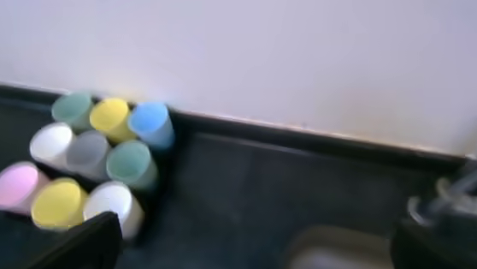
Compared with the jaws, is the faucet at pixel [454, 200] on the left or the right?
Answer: right
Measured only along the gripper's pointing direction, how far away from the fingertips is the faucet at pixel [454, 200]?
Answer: 25.4 cm
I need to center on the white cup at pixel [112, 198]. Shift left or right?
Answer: left
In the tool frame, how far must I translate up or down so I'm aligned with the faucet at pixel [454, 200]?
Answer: down: 20.6 cm
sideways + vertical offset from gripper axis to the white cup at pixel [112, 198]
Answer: left: 23.8 cm / down: 22.2 cm
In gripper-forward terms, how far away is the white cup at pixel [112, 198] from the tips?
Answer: 26.9 cm
